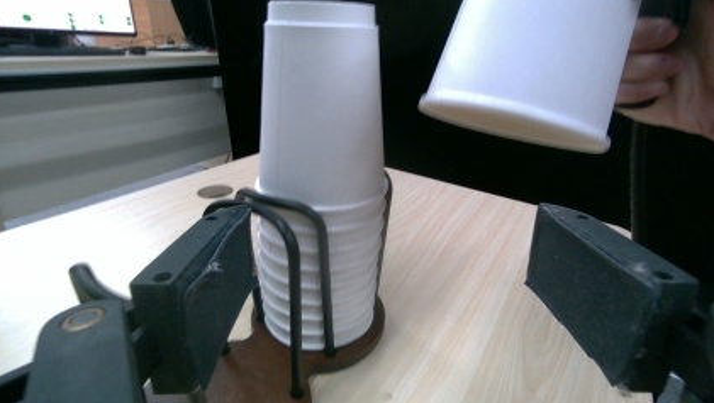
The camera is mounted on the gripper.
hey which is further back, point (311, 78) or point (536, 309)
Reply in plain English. Comparing how far point (311, 78) and point (536, 309) are from the camera, the farther is point (536, 309).
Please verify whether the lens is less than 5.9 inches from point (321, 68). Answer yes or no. No.
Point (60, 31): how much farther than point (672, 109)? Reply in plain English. Seen from the camera, point (60, 31) lies further off than point (672, 109) by about 44.8 inches.
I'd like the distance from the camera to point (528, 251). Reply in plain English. Seen from the camera, point (528, 251) lies at a depth of 16.2 inches.
